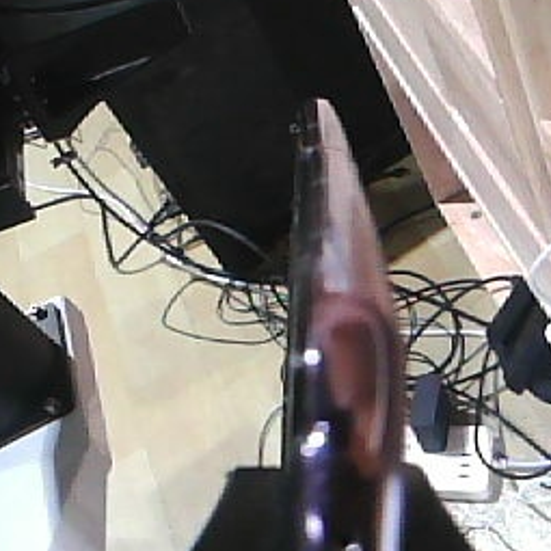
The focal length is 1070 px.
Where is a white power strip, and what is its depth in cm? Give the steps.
Pixel: (457, 474)
Endpoints: (452, 426), (452, 500)
Size in the image = 500 - 426 = 74 px
True size ~ 8.8 cm
Distance from the camera = focal length * true size / size in the image = 1070 * 8.8 / 74 = 127.2 cm
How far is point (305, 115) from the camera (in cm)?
16.4
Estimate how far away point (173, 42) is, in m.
0.437
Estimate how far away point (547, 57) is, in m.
0.508
